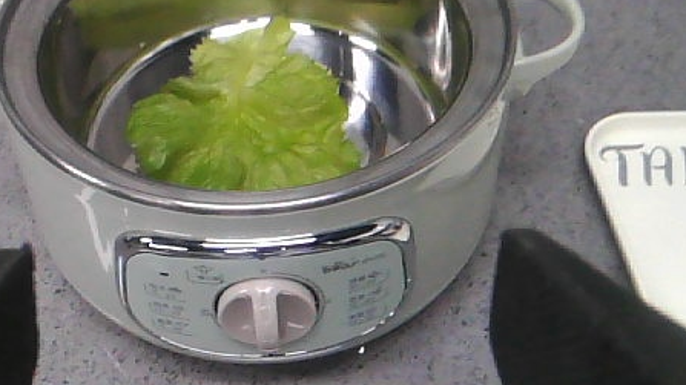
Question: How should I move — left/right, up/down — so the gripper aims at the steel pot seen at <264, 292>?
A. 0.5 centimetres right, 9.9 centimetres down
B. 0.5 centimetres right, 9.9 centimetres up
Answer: A

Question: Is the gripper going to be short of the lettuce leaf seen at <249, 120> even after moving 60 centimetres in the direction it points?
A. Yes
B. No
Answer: B

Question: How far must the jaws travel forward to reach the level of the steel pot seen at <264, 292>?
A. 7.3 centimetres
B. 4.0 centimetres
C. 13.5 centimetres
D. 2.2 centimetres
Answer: C

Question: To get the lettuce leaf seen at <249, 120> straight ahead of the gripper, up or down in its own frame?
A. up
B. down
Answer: B

